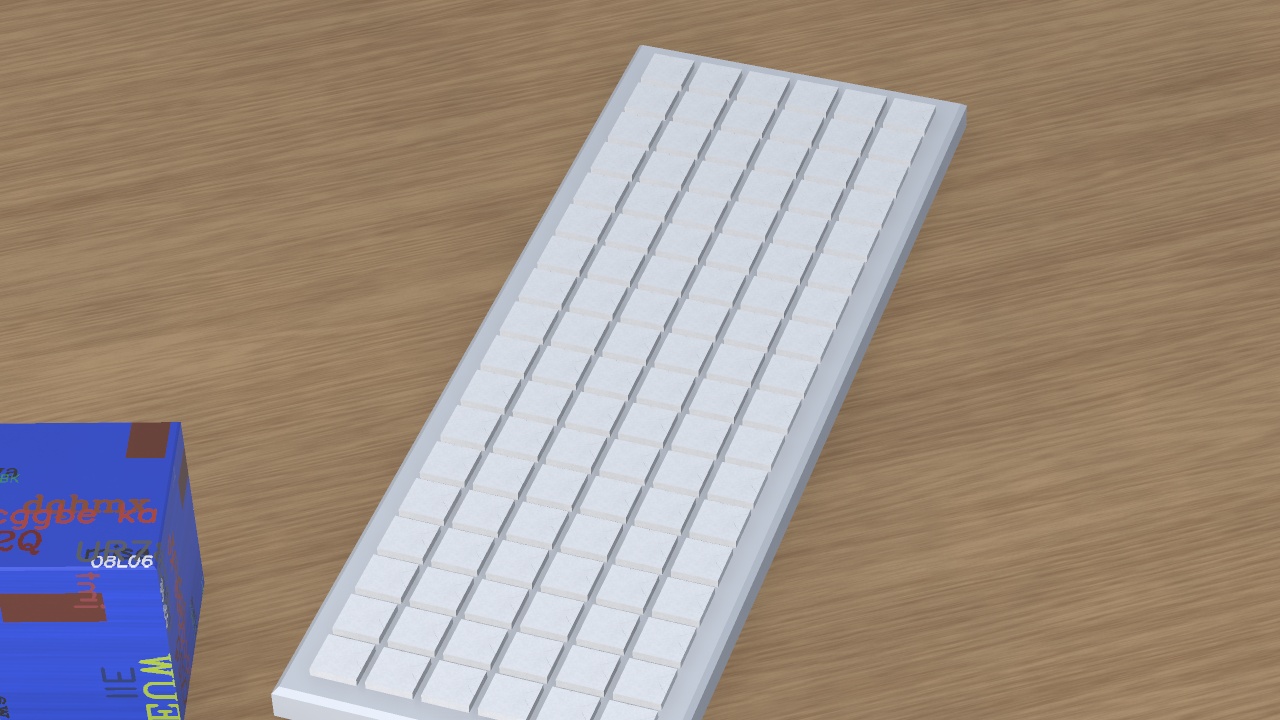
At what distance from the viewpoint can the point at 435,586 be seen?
3.878 ft

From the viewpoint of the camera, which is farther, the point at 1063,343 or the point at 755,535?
the point at 1063,343

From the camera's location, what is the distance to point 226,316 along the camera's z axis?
1.31 m

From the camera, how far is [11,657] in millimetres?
1138

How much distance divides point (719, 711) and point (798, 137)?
275 millimetres

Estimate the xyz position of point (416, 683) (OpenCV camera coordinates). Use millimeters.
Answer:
(-70, 102, 1150)

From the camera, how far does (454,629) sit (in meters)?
1.17

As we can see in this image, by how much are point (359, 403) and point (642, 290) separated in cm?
10.7

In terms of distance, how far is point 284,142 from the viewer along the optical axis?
1.39 metres

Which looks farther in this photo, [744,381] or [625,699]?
[744,381]

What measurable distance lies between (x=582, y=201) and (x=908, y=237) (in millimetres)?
119

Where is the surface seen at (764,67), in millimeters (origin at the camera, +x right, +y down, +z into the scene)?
(47, -111, 1391)

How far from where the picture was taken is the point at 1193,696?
3.807 ft

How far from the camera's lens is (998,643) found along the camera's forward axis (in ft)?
3.87

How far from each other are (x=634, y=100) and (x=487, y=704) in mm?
312

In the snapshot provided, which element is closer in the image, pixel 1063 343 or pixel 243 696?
pixel 243 696

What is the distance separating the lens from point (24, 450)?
45.36 inches

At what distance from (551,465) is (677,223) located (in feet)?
0.44

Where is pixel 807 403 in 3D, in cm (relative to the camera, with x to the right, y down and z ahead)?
(5.7, 1.5, 124.8)

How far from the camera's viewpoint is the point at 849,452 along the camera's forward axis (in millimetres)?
1249

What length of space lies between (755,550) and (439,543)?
104 millimetres
